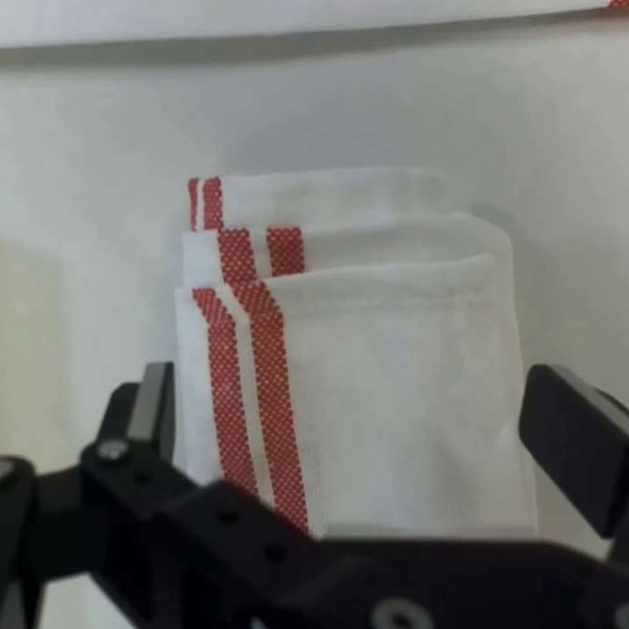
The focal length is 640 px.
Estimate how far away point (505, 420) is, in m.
0.21
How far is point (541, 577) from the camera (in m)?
0.09
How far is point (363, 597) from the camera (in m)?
0.07
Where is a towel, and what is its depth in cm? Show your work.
Location: (390, 349)
Edges: (177, 354), (521, 352)
Span in the image = sqrt((521 - 177)**2 + (354 - 352)**2) = 344 px
True span ~ 11.0 cm
Distance from the camera = focal length * true span / span in the image = 640 * 11.0 / 344 = 20.5 cm
